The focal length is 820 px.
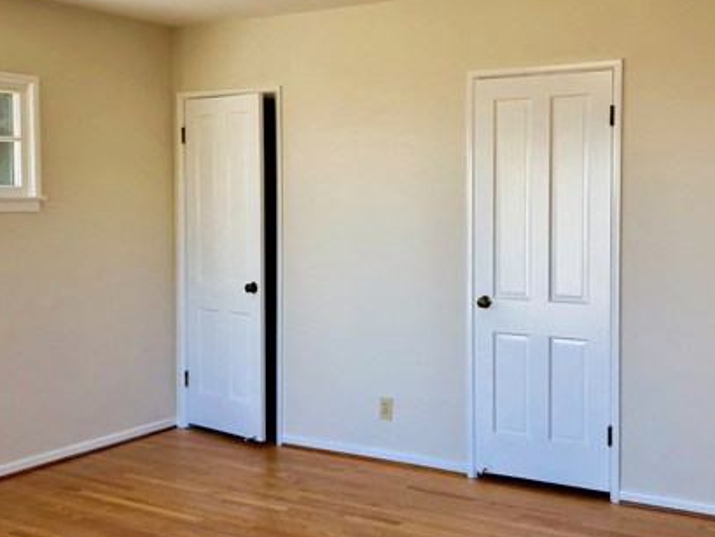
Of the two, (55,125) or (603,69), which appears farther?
(55,125)

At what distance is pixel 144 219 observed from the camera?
16.1 ft

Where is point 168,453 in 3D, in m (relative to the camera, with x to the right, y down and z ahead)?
(-1.03, 1.01, 4.67)

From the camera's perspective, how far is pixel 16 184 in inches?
169

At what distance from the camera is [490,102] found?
3.93m

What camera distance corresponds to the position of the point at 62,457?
4560 millimetres

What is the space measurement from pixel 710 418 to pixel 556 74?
1.68 m

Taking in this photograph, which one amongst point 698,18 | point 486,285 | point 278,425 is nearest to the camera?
point 698,18

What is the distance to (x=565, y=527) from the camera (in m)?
3.51

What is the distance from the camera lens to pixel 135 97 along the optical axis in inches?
189

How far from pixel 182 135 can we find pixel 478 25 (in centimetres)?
198

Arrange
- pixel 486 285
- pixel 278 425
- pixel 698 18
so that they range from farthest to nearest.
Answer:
pixel 278 425, pixel 486 285, pixel 698 18

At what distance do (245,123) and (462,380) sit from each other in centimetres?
190

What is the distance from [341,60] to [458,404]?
1908 millimetres

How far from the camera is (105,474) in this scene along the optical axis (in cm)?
434

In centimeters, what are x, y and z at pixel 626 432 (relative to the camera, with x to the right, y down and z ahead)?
(122, 75, 372)

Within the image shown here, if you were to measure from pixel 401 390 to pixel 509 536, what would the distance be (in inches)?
43.8

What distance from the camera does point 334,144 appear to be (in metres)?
4.45

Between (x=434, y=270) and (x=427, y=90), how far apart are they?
3.00 ft

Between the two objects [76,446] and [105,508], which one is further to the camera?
[76,446]

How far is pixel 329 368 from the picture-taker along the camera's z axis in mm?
4603

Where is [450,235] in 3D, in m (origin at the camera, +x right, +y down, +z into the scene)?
(0.47, -0.17, 4.13)
